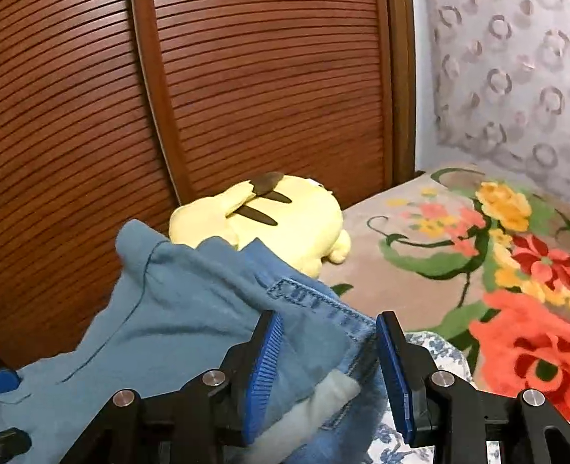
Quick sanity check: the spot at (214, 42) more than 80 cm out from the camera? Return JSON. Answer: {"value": false}
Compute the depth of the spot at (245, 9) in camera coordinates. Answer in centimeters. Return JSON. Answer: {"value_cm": 55.7}
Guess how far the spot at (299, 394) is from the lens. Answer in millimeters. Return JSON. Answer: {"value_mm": 106}
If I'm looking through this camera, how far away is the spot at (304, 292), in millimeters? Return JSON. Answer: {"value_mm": 144}
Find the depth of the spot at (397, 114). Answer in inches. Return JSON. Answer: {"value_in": 41.0}
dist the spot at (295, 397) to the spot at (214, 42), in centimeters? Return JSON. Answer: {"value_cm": 66.5}
